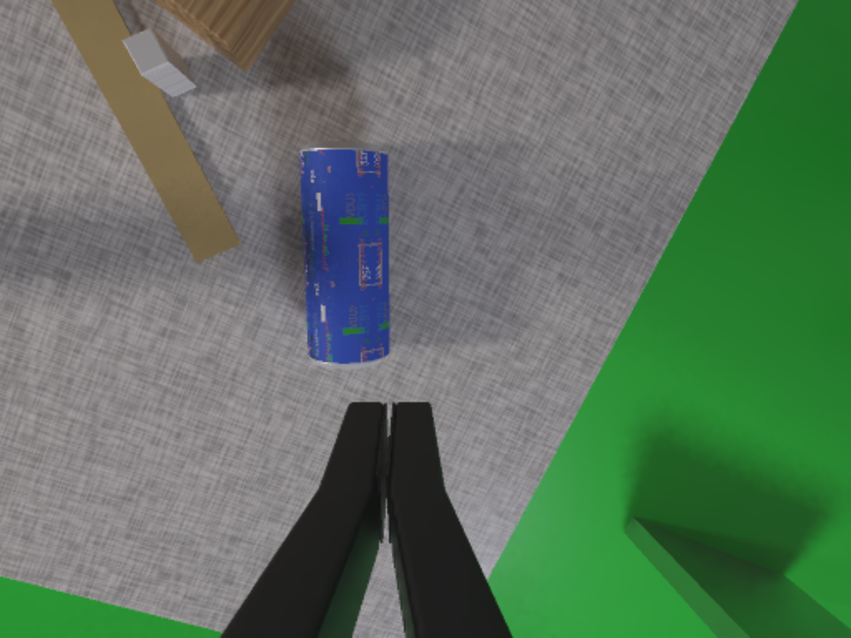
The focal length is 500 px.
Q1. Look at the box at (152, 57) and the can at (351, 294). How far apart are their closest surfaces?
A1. 7.3 cm

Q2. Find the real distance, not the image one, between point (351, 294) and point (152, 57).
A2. 15.8 cm

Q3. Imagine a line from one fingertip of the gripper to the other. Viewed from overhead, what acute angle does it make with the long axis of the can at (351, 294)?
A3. 89 deg

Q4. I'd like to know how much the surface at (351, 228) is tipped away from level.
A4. 6 deg

